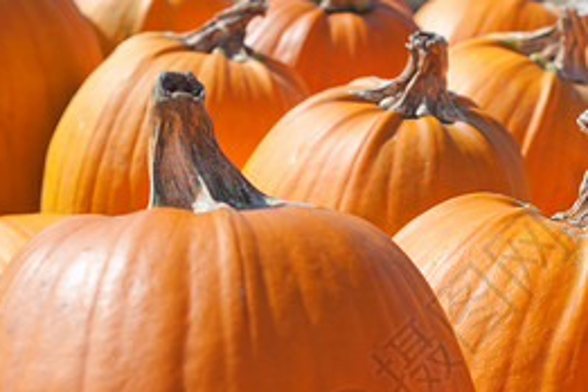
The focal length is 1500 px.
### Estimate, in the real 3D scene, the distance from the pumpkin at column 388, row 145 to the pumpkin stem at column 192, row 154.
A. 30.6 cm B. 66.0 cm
A

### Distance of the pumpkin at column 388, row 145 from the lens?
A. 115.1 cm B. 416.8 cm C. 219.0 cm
A

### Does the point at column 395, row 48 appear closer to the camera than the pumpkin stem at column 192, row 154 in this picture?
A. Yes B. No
B

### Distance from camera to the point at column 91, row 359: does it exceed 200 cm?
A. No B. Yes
A

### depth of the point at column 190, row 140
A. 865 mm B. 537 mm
A

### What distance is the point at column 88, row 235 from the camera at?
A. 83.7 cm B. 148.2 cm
A

